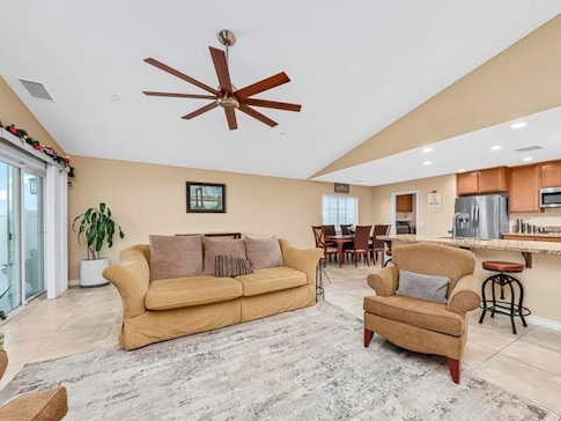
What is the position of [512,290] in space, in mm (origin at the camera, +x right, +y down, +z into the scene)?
(2474, 854, 2479)

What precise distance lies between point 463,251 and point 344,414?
1715mm

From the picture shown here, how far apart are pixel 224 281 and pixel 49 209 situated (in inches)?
126

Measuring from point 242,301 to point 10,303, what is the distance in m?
2.86

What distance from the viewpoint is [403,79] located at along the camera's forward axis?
131 inches

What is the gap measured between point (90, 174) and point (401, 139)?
215 inches

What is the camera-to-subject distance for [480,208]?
15.8 feet

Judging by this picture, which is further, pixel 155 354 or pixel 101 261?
pixel 101 261

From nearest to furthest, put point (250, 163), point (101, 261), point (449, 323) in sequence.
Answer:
point (449, 323) → point (101, 261) → point (250, 163)

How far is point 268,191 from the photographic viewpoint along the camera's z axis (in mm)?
6563

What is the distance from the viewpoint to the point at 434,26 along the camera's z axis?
2.56 m

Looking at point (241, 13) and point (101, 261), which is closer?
point (241, 13)

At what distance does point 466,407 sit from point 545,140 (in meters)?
3.64

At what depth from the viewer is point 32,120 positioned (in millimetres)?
3852

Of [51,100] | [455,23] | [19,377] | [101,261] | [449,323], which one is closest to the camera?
[449,323]

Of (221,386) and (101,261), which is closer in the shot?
(221,386)

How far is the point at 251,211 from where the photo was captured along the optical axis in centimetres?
636

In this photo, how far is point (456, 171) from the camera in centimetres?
530

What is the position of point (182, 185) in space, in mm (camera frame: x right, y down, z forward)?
(-1980, -496, 5703)

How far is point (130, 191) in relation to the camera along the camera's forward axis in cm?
531

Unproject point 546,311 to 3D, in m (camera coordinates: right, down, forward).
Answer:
(2.84, 1.08, 2.45)

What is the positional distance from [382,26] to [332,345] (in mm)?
3138

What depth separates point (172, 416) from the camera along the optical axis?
5.20 ft
